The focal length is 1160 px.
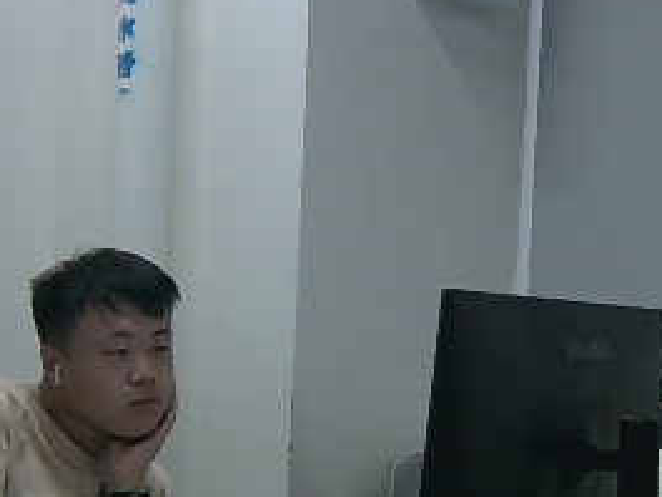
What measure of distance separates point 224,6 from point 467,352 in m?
1.689

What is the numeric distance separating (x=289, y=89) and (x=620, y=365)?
4.262ft

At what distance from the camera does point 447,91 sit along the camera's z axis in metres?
2.651

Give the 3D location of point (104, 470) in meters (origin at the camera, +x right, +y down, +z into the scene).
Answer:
(-0.316, 0.310, 1.635)

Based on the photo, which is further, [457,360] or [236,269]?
[236,269]

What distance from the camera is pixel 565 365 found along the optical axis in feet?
3.649

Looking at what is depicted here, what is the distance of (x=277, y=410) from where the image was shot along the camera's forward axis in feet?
7.719

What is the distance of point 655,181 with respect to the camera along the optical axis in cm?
267.4

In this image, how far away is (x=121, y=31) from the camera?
252.7cm

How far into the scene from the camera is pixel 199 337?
250.7 centimetres

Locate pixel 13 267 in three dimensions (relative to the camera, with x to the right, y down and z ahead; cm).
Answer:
(-68.3, 4.5, 260.4)

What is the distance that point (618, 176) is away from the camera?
2.737m

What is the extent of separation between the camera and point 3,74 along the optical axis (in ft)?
8.535

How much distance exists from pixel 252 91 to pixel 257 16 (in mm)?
151

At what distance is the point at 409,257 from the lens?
256.5 cm

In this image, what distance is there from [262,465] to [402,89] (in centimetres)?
85.9

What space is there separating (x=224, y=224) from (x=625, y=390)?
136.9 centimetres

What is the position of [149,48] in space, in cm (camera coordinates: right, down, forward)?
(-37.0, -40.6, 250.4)

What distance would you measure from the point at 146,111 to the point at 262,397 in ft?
2.110
